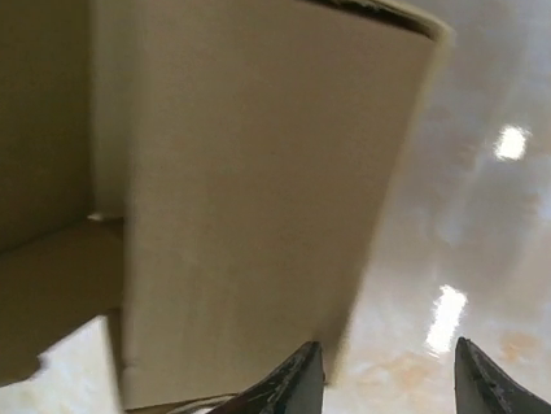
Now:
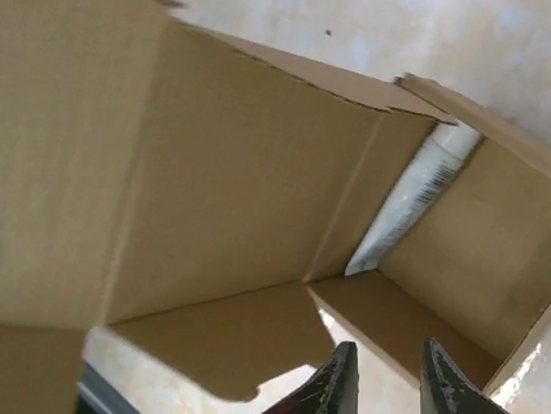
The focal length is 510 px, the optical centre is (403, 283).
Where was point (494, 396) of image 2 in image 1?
[383, 354]
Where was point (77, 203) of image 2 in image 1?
out of view
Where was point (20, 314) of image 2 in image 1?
out of view
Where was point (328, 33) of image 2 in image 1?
out of view
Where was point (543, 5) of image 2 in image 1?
out of view
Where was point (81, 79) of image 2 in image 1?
out of view
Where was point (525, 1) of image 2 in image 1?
out of view
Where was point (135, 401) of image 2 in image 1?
out of view
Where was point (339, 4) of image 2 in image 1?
out of view
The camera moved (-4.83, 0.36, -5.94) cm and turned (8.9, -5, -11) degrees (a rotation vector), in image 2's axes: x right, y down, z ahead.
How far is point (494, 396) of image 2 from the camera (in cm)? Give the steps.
Match in image 1: (383, 354)
Lens distortion: small
With the camera's turn undone = (383, 354) rotated by (-8.9, 5, 11) degrees = (406, 436)
Parallax in x = 406 − 494 = -88 px
Pixels from centre = 406 − 403 = 3 px
Depth = (focal length × move right − pixels from centre × move ahead) / parallax = (510 × (-4.83) − 3 × (-5.94)) / (-88) = (-2463.3 − (-17.82)) / (-88) = -2445.48 / (-88) = 27.8 cm
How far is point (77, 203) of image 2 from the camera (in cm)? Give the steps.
Match in image 1: out of view, so can't triangulate
Estimated depth ≈ 13.8 cm
